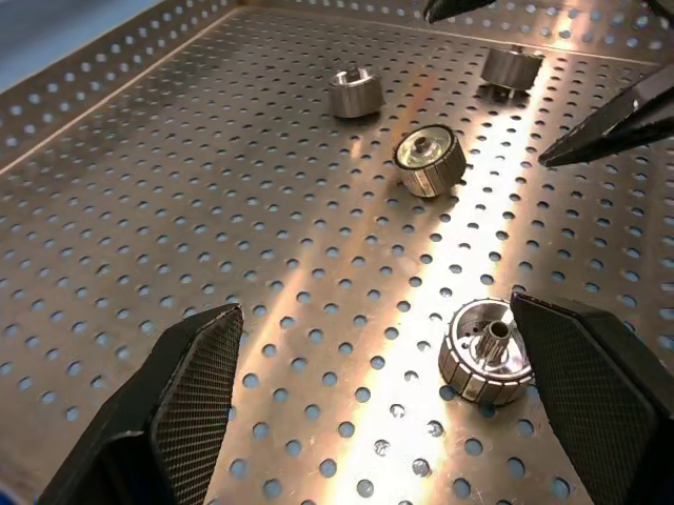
Distance, the rollers at (487,364) to the point at (163,28)? Answer: 36 centimeters
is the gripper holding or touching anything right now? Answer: its right finger is right up against one of the round metal parts, but the jaws are open and not gripping it.
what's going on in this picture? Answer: an open black gripper is reaching over a perforated metal surface with four small cylindrical metal parts on it, and more black fingers show at the upper right.
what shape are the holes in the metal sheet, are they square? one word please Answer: round
Tell me the distance from the camera to the rollers at (487,364). Answer: 15 centimeters
How far apart are the point at (16,251) and the point at (155,210) in real space, point to point? Answer: 7 centimeters
Find the distance between the point at (381,83) and the camera. Answer: 30 centimeters
